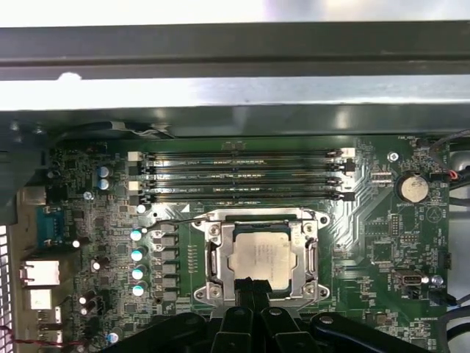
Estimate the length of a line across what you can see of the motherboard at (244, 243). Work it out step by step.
Real span ~ 31.0 cm
Edges: (38, 243), (446, 243)
Apparent span = 446 - 38 = 408 px
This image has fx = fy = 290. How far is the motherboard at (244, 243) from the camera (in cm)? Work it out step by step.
Depth = focal length * real span / apparent span = 290 * 31.0 / 408 = 22.0 cm
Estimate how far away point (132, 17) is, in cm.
6.6
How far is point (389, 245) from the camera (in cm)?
22.3
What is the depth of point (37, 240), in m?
0.21
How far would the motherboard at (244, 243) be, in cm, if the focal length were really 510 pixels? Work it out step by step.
Depth = focal length * real span / apparent span = 510 * 31.0 / 408 = 38.8 cm
